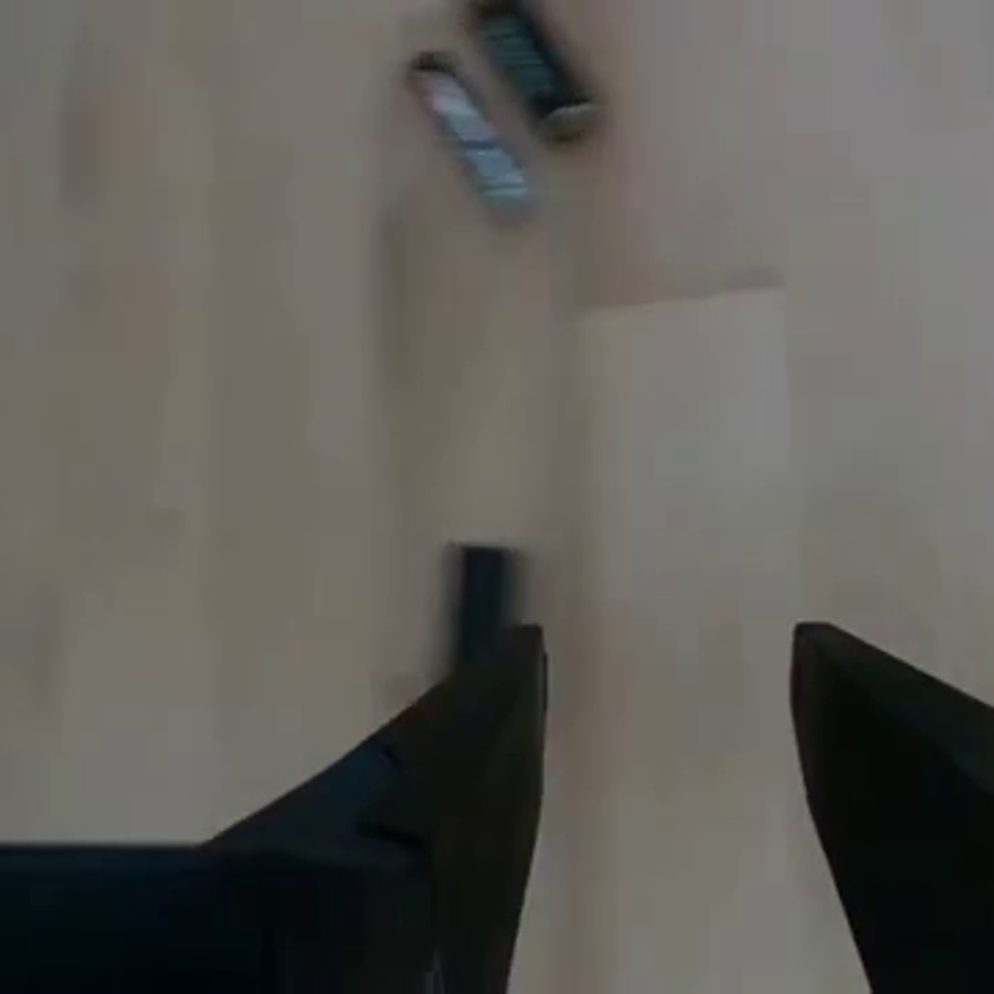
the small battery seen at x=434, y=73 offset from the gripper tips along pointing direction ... 12.8 cm.
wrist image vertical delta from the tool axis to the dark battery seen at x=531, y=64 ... Up 7.6 cm.
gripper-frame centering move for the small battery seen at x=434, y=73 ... Left 4.2 cm, then up 7.5 cm.
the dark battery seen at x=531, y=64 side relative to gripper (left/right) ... Left.
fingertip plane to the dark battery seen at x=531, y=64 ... 11.6 cm.
